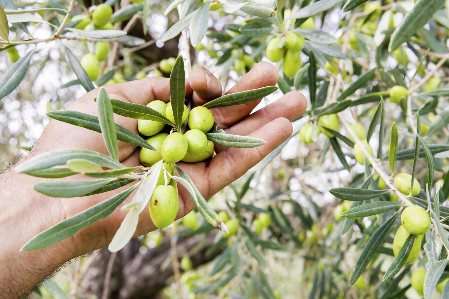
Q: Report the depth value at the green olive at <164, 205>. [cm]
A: About 20.8 cm.
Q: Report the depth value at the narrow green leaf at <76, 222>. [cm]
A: About 20.5 cm.
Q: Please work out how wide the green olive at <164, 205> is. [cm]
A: About 1.5 cm.
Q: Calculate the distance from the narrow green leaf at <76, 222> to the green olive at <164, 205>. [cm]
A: About 4.5 cm.
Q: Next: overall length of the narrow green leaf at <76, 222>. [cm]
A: About 6.8 cm.
